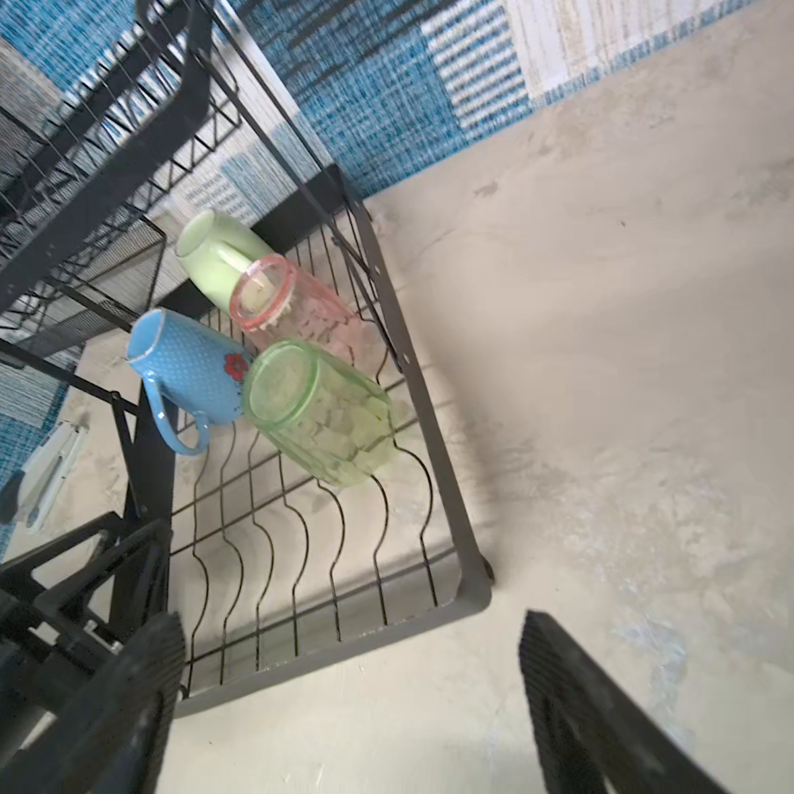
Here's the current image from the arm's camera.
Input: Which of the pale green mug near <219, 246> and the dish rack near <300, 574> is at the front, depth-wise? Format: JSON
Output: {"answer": "dish rack"}
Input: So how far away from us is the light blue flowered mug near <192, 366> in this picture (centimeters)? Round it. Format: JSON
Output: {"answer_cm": 41}
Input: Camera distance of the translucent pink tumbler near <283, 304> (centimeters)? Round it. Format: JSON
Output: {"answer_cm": 35}
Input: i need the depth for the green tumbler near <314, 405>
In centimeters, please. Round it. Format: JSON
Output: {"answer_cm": 29}
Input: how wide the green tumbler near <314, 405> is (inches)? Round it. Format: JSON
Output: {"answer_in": 3}
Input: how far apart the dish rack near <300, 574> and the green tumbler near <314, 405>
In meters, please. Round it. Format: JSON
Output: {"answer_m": 0.14}
